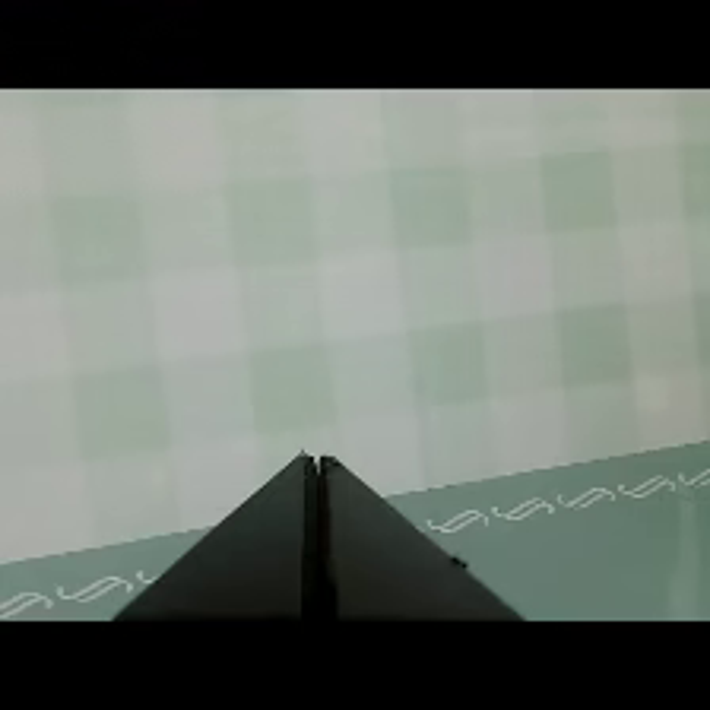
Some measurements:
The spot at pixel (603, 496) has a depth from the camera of 15.3 in.
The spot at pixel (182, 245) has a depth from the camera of 13.7 in.
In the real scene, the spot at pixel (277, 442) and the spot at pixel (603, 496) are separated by 6.7 in, point to point.
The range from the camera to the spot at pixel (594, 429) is 15.3 in.
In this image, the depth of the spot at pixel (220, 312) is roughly 13.9 in.
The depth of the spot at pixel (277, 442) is 14.1 in.
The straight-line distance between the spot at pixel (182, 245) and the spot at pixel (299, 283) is 2.2 in.
